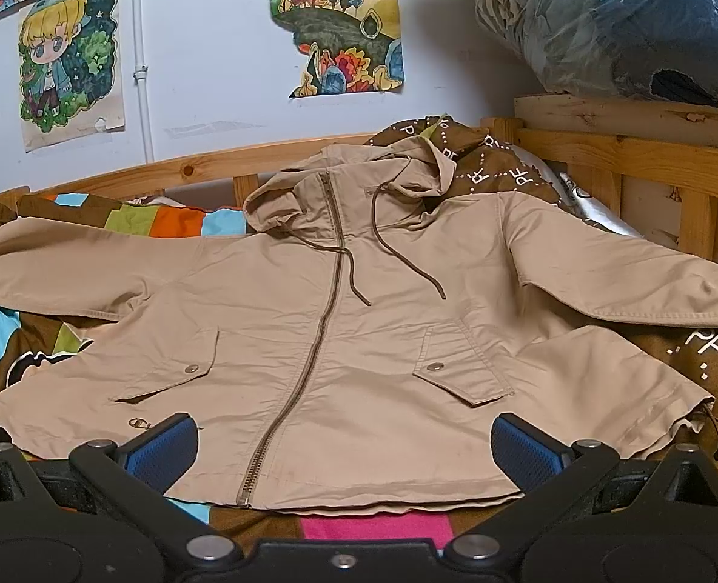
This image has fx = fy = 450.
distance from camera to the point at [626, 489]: 7.3 centimetres
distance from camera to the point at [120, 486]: 6.7 centimetres
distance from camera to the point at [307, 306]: 47.9 centimetres
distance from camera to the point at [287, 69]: 82.3 centimetres
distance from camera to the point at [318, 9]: 78.7 centimetres
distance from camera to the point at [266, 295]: 50.2 centimetres
